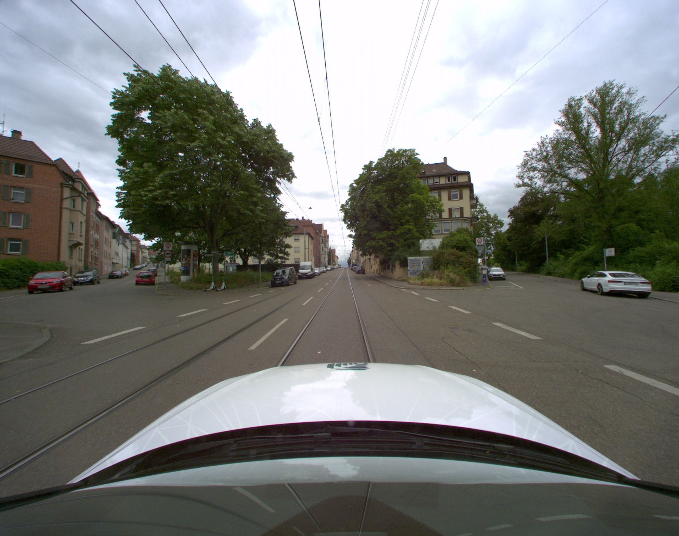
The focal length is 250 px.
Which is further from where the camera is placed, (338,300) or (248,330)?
(338,300)

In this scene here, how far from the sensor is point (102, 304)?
39.4 ft

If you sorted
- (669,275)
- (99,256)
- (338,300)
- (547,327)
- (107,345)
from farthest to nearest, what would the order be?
(99,256) > (669,275) > (338,300) > (547,327) > (107,345)

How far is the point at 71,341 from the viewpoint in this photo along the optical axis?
5.78 m

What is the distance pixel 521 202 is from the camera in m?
50.2

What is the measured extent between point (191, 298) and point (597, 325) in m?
17.0

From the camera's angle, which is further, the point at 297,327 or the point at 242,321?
the point at 242,321

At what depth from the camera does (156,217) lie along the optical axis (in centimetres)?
1997

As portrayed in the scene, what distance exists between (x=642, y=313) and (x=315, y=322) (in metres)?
11.0

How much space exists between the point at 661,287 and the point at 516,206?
133 feet

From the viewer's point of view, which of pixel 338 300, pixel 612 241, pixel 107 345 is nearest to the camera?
pixel 107 345

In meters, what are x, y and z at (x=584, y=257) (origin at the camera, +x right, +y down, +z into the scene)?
(28.35, -1.06, 29.96)

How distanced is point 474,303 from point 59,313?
1649cm

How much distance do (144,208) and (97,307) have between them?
290 inches

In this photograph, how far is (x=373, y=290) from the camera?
17.4m

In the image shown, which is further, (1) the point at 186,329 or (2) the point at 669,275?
(2) the point at 669,275

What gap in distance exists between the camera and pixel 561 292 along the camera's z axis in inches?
602

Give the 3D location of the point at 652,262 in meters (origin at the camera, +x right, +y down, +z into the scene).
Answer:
(22.78, -0.32, 18.78)

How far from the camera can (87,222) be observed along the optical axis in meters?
41.4

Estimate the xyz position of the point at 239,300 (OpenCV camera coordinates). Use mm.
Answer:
(-5381, 1694, 13023)

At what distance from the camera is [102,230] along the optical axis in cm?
5227

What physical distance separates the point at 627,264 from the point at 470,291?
18.1 metres

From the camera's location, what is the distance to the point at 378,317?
308 inches
